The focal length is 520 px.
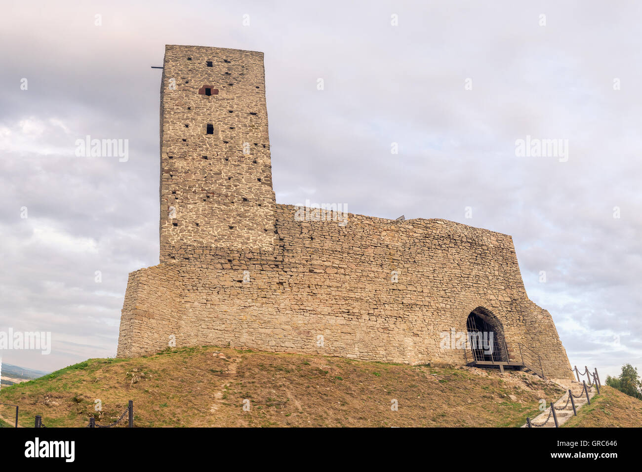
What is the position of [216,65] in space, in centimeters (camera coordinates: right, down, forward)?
(-441, -718, 2216)

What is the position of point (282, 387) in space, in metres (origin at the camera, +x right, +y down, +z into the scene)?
(-1.12, 4.45, 15.38)

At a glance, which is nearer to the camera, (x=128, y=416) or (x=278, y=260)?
(x=128, y=416)

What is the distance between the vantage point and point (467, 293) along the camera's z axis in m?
23.6

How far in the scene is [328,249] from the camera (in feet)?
69.2

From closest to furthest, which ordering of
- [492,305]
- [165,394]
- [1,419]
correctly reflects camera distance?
[1,419]
[165,394]
[492,305]

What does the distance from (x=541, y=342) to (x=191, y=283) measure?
15.9 meters

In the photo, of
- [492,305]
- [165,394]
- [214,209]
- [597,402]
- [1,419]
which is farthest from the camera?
[492,305]

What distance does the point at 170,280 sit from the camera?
17.9 metres

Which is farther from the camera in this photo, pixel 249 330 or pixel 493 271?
pixel 493 271

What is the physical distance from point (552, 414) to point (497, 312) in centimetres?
802

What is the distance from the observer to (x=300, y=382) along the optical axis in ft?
52.3

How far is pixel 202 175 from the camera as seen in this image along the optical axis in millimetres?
20062

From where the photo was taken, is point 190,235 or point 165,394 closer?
point 165,394

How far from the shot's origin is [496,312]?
23984 mm

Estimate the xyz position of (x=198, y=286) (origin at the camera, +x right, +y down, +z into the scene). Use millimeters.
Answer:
(-4285, 1750, 18328)

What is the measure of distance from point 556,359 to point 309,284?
1182cm

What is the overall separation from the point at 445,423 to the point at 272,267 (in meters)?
8.17

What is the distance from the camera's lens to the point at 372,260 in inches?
858

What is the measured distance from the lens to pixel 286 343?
61.6 ft

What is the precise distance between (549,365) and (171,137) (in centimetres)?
1882

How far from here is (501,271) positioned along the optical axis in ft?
82.7

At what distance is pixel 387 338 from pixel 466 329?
4340 millimetres
